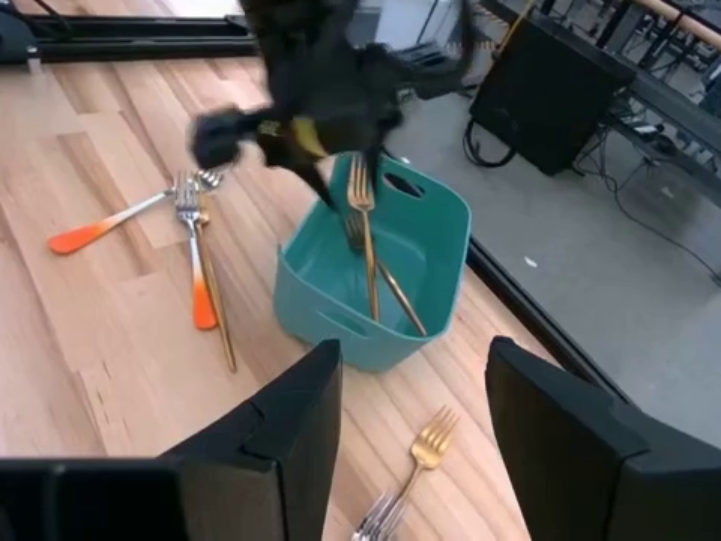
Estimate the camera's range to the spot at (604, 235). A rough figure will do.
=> 235 centimeters
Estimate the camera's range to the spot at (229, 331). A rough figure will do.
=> 40 centimeters
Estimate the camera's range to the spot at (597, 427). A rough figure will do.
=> 7 centimeters
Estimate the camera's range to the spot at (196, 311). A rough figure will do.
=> 41 centimeters
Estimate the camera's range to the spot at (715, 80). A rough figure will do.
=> 250 centimeters
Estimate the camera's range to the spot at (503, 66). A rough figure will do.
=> 235 centimeters
